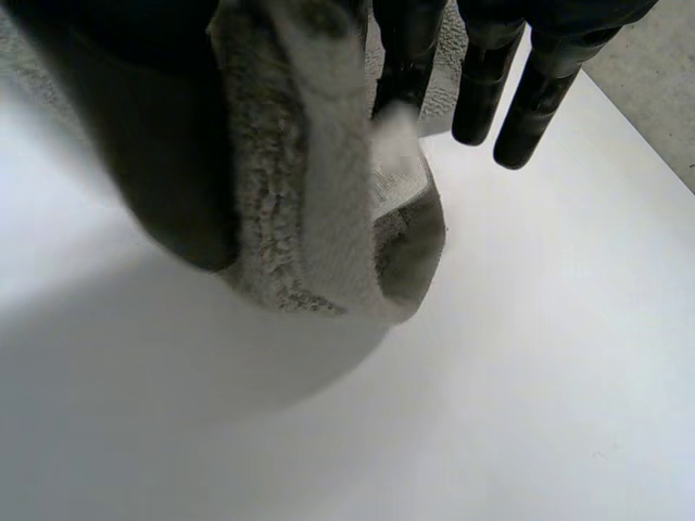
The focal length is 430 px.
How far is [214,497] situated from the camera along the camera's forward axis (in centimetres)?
19.8

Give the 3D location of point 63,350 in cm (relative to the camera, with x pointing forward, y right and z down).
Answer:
(20.1, -13.3, 4.4)

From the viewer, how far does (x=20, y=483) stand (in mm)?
178

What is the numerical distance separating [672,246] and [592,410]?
0.26 meters

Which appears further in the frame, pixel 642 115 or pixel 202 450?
pixel 642 115

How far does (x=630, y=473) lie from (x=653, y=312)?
5.99 inches

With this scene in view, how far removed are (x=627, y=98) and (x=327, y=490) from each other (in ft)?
1.93

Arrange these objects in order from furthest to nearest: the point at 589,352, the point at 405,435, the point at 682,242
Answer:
the point at 682,242, the point at 589,352, the point at 405,435

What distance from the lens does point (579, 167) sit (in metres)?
0.43

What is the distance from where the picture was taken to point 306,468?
8.35 inches

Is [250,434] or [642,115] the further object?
[642,115]

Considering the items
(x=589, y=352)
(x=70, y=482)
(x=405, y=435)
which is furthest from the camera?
(x=589, y=352)

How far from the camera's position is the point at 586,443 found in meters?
0.28

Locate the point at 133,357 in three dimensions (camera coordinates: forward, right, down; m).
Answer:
(0.205, -0.102, 0.049)

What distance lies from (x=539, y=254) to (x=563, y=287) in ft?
0.10

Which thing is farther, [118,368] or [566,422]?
[566,422]

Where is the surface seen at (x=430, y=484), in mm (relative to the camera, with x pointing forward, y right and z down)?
(231, 47, 124)

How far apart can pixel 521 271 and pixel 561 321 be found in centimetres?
4.7

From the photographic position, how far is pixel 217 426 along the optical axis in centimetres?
20.9

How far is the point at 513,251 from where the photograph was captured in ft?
1.06

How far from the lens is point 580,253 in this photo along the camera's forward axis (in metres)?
0.36

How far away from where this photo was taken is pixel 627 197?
17.51 inches

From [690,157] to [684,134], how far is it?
3.0 cm
